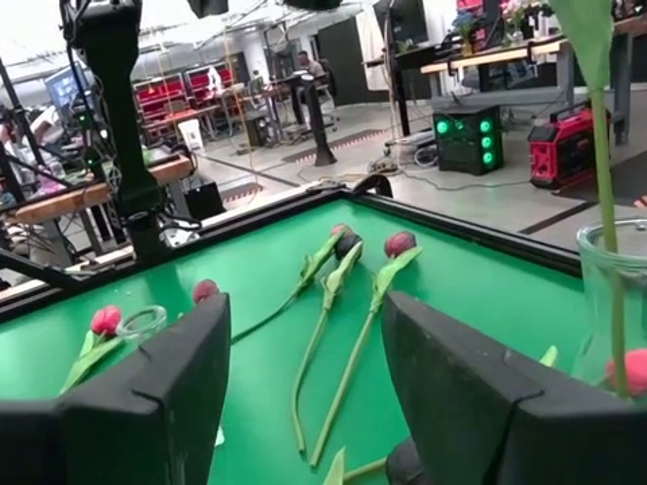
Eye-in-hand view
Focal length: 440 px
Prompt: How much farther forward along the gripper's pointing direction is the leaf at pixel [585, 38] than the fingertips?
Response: around 10.9 cm

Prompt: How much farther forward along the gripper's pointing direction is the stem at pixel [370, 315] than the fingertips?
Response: around 28.9 cm

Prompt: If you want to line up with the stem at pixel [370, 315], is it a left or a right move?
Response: right

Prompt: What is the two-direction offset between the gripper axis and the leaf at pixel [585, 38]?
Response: 12.8 cm to the right and 7.1 cm up

